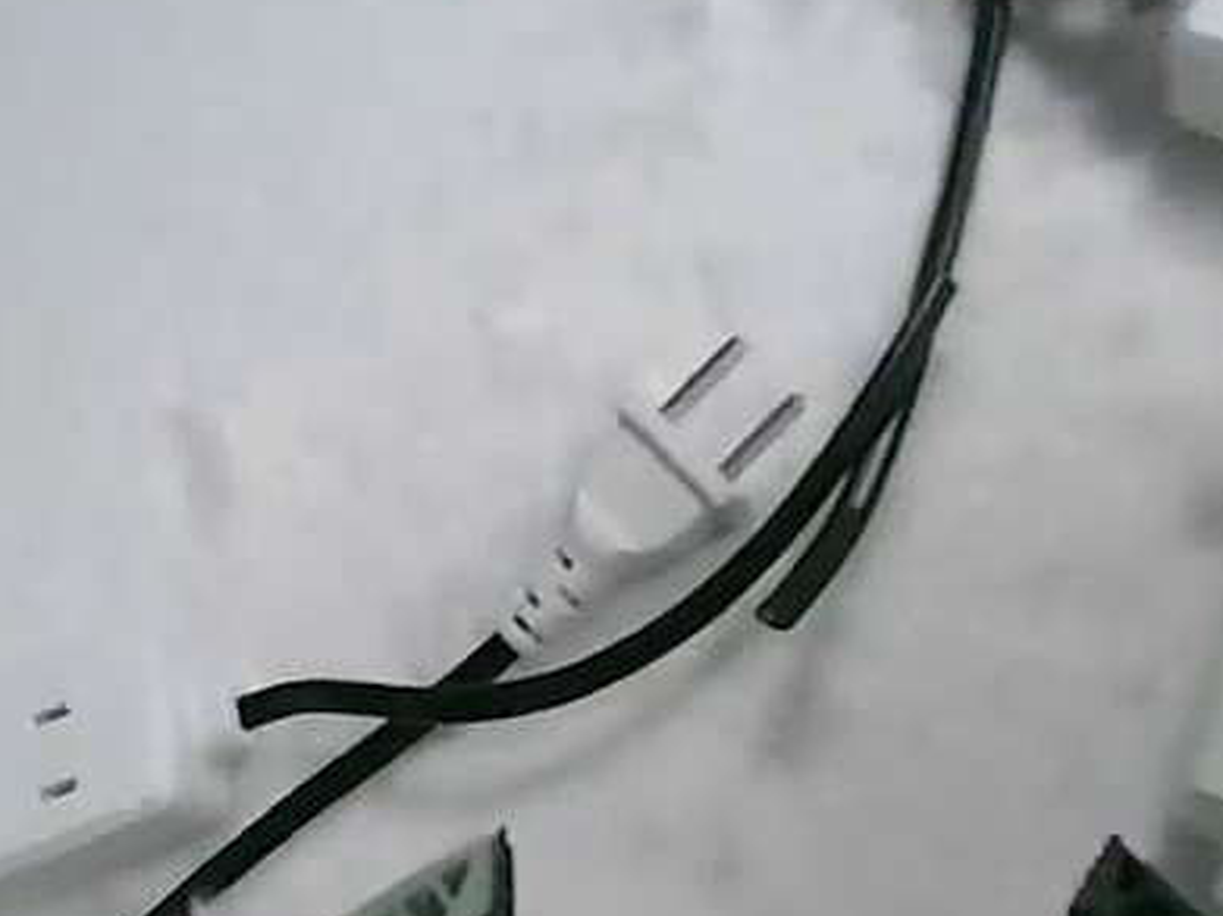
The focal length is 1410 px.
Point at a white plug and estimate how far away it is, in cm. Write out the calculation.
Location: (73, 763)
Edges: (44, 670), (83, 866)
Apparent size = sqrt((83 - 44)**2 + (866 - 670)**2) = 200 px
True size ~ 3.0 cm
Distance from the camera = focal length * true size / apparent size = 1410 * 3.0 / 200 = 21.1 cm
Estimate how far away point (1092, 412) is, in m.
0.185
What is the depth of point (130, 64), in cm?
26.7
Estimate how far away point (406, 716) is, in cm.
19.9
